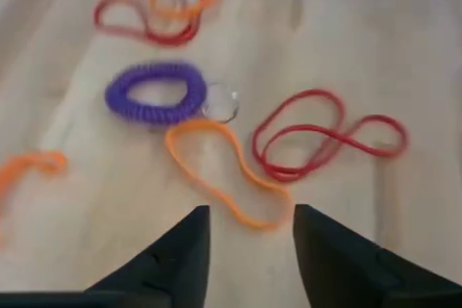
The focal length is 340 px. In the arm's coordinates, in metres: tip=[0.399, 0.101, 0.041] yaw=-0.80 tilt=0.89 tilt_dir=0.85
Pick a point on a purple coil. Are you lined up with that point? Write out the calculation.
Purple coil: at (157, 90)
Spot straight below the gripper: (261, 263)
Error right in the image ≈ -0.055 m
Error up in the image ≈ 0.100 m
Image right, in the arm's axes = (cos(yaw), sin(yaw)) = (cos(-0.80), sin(-0.80)) = (0.697, -0.717)
Image up, in the arm's axes = (-sin(yaw), cos(yaw)) = (0.717, 0.697)
Move = error right · image right + error up · image up = -0.055 · (0.697, -0.717) + 0.100 · (0.717, 0.697) = (0.033, 0.109) m
Goal = tip + move = (0.399, 0.101) + (0.033, 0.109) = (0.432, 0.210) m
Distance to move = √(0.033² + 0.109²) = 0.114 m
Lined up (within 0.02 m)? 0.114 ≥ 0.02, so no
